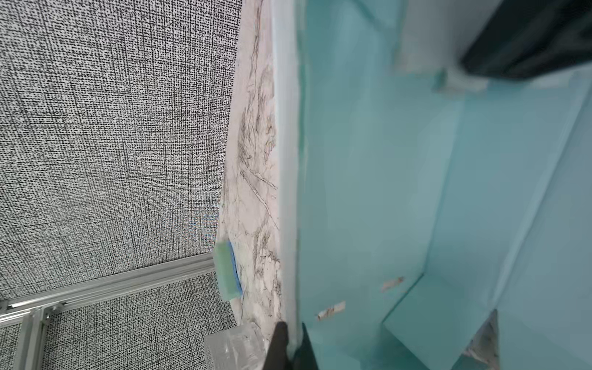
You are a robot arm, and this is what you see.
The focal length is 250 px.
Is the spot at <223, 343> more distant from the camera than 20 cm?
yes
